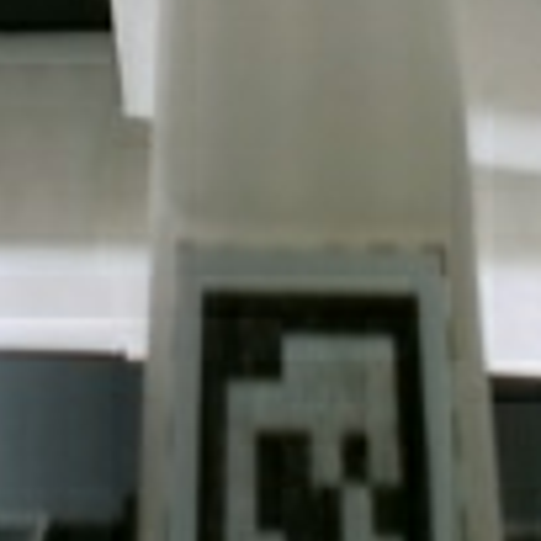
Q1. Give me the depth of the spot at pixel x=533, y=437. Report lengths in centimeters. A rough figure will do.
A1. 23 centimeters.

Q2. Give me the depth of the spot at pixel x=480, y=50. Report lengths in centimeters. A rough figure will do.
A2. 13 centimeters.

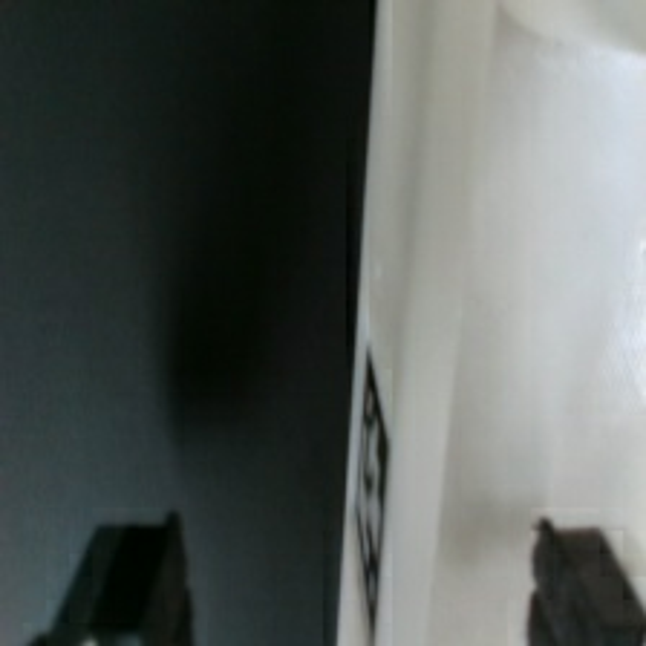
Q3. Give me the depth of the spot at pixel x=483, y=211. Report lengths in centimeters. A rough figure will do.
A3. 8 centimeters.

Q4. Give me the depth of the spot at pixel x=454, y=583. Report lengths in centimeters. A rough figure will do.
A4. 10 centimeters.

